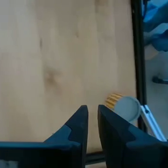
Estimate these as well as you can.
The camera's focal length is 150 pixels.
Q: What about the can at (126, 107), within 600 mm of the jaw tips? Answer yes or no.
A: yes
